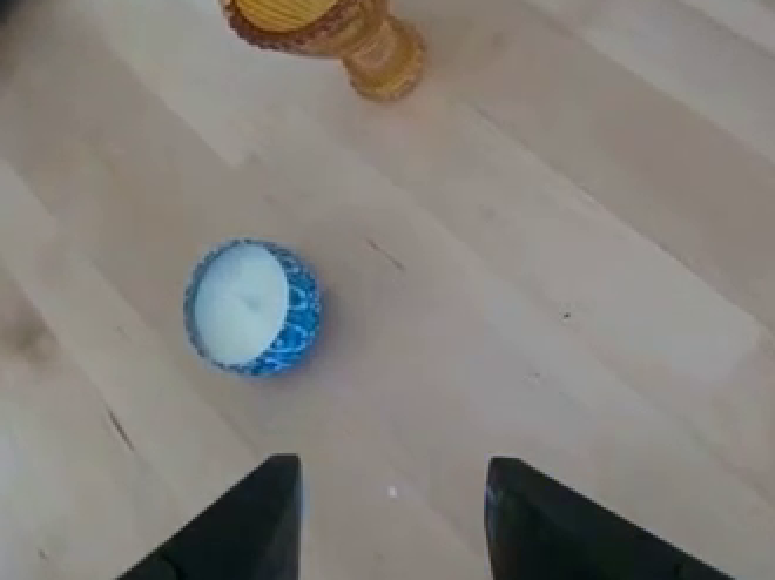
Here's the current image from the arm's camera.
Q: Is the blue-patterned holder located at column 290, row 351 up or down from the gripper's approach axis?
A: down
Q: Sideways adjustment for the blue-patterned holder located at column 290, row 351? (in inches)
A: left: 1.1 inches
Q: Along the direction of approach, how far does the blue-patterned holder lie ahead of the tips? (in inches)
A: ~8.9 inches
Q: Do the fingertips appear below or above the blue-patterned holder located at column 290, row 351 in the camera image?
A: below
